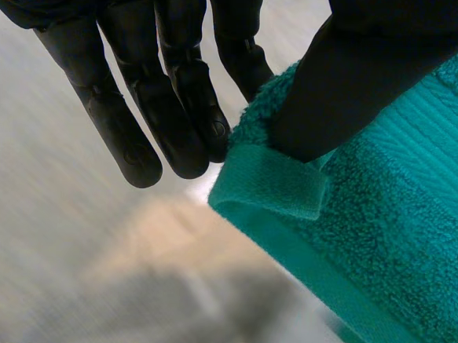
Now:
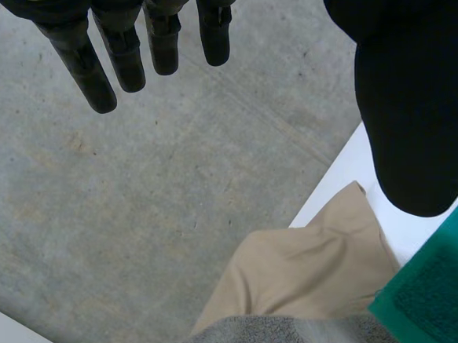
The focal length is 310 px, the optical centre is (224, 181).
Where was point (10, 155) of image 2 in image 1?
out of view
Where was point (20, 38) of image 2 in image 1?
out of view
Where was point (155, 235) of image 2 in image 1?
[54, 191]
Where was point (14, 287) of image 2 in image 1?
out of view
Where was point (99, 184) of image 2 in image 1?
out of view
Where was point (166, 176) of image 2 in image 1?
[75, 134]
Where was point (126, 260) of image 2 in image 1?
[16, 214]
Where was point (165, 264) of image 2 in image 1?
[61, 221]
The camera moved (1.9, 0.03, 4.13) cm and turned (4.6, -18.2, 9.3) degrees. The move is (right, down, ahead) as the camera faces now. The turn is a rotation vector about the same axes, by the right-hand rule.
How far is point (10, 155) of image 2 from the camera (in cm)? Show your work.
In image 1: out of view, so can't triangulate
Depth by eye ~ 53.4 cm
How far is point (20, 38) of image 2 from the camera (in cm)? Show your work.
In image 1: out of view, so can't triangulate
Depth by eye ~ 52.6 cm
